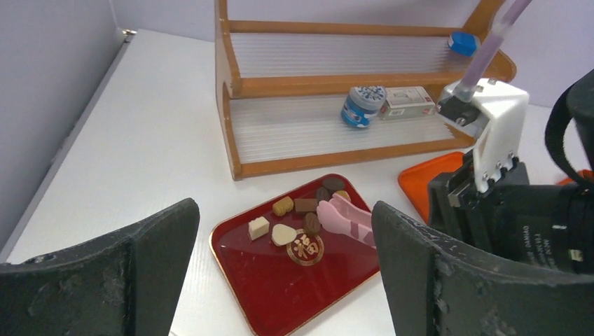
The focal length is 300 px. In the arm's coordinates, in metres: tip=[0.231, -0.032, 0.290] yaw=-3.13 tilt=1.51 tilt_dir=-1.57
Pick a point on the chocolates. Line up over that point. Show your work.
Chocolates: pixel (283, 233)
Where the gripper would land: (243, 312)
Gap right in the picture ≈ 0.044 m
Gap up in the picture ≈ 0.103 m
Picture right, in the arm's axes = (cos(yaw), sin(yaw)) = (cos(-3.13), sin(-3.13)) = (-1.000, -0.012)
Picture up, in the arm's axes = (-sin(yaw), cos(yaw)) = (0.012, -1.000)
Move = gap right × picture right + gap up × picture up = 0.044 × (-1.000, -0.012) + 0.103 × (0.012, -1.000) = (-0.043, -0.104) m
New position = tip + move = (0.231, -0.032) + (-0.043, -0.104) = (0.188, -0.136) m
Distance to move = √((-0.043)² + (-0.104)²) = 0.113 m
Already lined up (within 0.02 m)? 0.113 ≥ 0.02, so no
